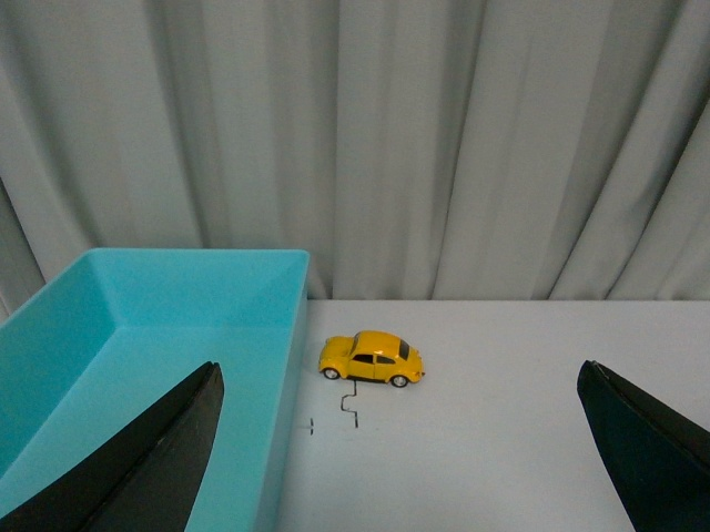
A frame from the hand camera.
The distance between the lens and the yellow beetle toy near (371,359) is 17 inches.
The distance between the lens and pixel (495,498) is 14 inches.
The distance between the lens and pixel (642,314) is 22 inches.
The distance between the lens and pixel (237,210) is 19 inches.
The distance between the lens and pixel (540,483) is 14 inches.
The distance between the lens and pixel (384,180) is 19 inches.
